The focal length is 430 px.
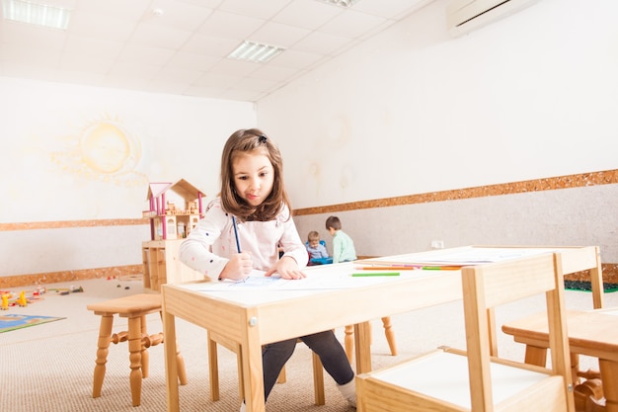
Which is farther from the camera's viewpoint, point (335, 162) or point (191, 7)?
point (335, 162)

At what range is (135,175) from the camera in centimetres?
625

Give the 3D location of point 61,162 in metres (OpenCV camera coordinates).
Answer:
(-3.28, -0.58, 5.76)

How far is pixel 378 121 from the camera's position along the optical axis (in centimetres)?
501

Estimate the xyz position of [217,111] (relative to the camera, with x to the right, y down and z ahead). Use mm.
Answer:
(-1481, -1537, 7031)

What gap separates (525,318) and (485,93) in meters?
3.15

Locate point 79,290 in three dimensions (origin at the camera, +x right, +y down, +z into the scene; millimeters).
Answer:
(-2556, 946, 4828)

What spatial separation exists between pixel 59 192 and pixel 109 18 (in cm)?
262

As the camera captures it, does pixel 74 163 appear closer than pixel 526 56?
No

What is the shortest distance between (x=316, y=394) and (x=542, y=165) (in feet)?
9.62

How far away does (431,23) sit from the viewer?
4.34 metres

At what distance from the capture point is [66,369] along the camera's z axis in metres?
2.04

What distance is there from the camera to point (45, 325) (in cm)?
307

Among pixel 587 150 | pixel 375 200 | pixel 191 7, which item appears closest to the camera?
pixel 587 150

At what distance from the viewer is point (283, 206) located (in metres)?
1.41

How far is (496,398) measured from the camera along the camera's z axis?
2.55ft

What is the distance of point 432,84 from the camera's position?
172 inches

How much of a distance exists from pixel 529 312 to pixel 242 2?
3521mm

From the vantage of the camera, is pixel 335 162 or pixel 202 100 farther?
pixel 202 100

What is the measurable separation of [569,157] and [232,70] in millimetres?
4175

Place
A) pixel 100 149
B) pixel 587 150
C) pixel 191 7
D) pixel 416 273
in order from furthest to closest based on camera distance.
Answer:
pixel 100 149, pixel 191 7, pixel 587 150, pixel 416 273

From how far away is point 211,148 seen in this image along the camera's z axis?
6957 millimetres

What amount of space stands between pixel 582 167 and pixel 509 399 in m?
3.12
